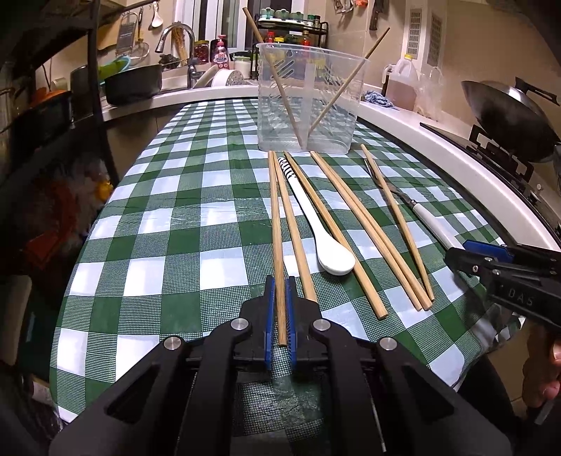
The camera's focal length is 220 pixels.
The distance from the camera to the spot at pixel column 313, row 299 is 123 mm.
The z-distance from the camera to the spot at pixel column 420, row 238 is 175 mm.
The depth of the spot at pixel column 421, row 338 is 102 mm.
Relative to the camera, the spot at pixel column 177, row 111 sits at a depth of 598 mm.
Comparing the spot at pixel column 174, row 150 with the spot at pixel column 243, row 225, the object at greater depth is the spot at pixel column 174, row 150.
